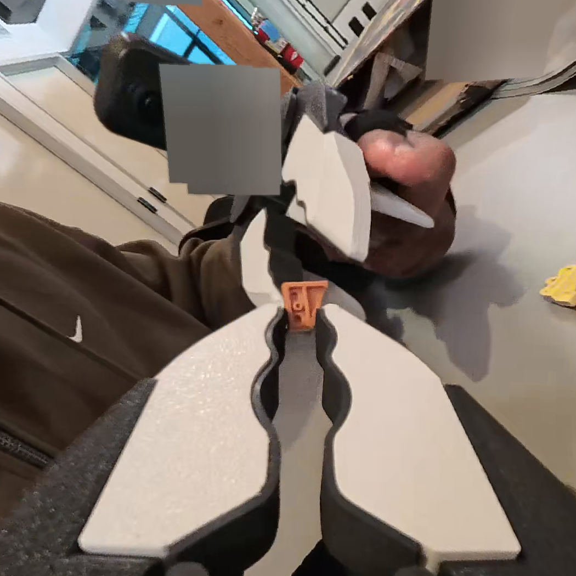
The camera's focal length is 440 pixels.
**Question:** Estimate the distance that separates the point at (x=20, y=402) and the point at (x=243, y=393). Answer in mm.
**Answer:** approx. 199 millimetres

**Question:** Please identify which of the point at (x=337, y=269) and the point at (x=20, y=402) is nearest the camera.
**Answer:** the point at (x=20, y=402)

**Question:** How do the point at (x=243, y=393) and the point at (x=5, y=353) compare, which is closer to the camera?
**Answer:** the point at (x=243, y=393)

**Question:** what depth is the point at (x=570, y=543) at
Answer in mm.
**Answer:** approx. 60 millimetres

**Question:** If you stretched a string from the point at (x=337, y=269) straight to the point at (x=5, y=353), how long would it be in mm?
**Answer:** approx. 195 millimetres

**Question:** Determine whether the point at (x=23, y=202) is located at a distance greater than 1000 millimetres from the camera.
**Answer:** yes

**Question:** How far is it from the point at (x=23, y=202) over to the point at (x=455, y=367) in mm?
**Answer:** approx. 2967 millimetres

